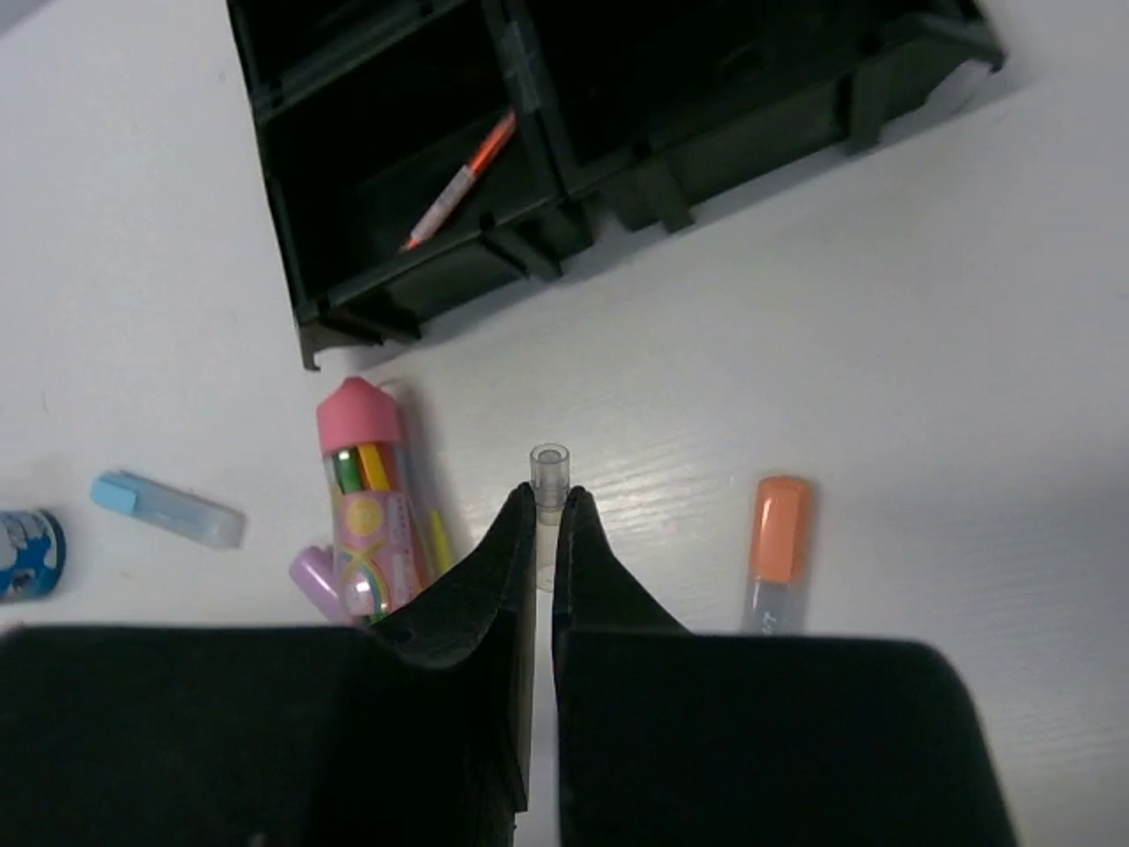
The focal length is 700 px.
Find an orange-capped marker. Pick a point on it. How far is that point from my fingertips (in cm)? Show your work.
Where the fingertips would meet: at (552, 507), depth ≈ 14.9 cm
Orange-capped marker: at (782, 519), depth ≈ 30.2 cm
Ahead = object depth - fingertip depth = 30.2 - 14.9 = 15.3 cm
Right of the fingertips ≈ 9.4 cm
Down from the fingertips ≈ 2.5 cm
Distance = √(ahead² + right² + down²) = √(15.3² + 9.4² + 2.5²) = 18.1 cm
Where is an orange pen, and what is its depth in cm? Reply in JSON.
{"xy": [471, 168], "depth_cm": 37.6}
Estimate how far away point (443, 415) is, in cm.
38.2
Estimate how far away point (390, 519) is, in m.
0.347
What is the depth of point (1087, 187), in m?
0.289
